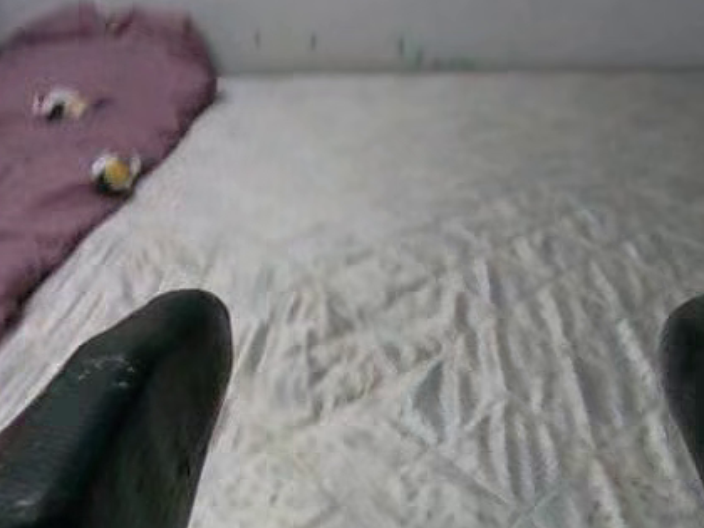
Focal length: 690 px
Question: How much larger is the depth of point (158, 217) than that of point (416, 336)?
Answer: I'd say 246 mm.

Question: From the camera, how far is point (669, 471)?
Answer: Approximately 512 mm.

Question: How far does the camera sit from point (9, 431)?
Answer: Depth: 66 mm.

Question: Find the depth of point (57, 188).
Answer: I'd say 945 mm.

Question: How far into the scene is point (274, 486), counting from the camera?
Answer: About 535 mm from the camera.

